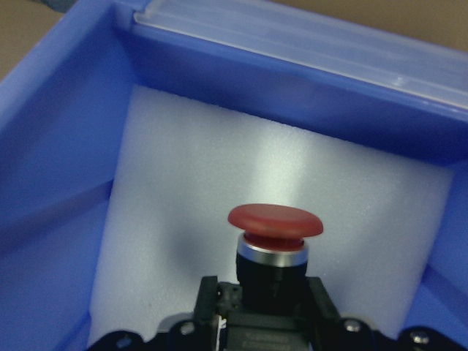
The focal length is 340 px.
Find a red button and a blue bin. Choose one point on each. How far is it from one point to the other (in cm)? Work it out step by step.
Red button: at (275, 227), depth ≈ 14.4 cm
Blue bin: at (385, 91), depth ≈ 13.5 cm
Difference across the image ≈ 7.0 cm
Depth difference = 14.4 − 13.5 = 0.9 cm
Distance = √(difference across the image² + depth difference²) = √(7.0² + 0.9²) = 7.1 cm
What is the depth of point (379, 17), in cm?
19.5
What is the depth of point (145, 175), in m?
0.184
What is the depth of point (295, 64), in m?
0.135
